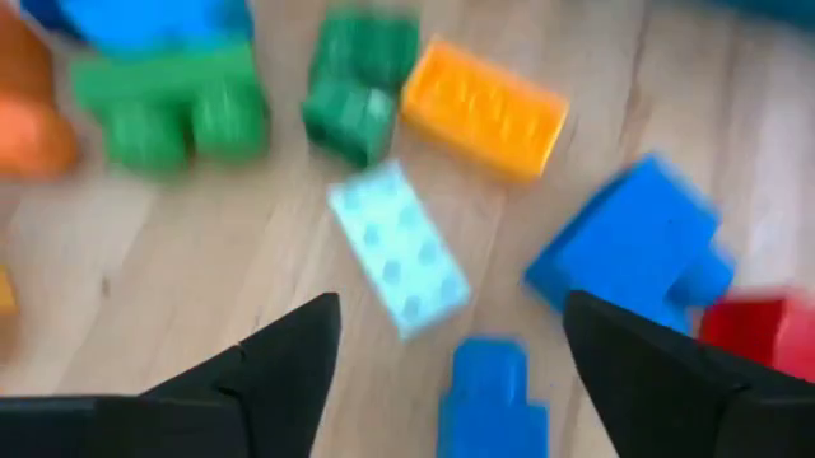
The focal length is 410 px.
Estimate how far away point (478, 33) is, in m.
0.215
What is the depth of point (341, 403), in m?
0.164
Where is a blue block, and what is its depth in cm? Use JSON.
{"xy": [493, 426], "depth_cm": 13.5}
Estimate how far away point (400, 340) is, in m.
0.172
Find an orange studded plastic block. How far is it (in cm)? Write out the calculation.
Position in the image: (467, 101)
Endpoints: (410, 76), (553, 144)
Span in pixels = √((553 − 410)² + (144 − 76)²) = 158 px
True span ≈ 6.8 cm
Distance from the camera = focal length × true span / span in pixels = 410 × 6.8 / 158 = 17.6 cm
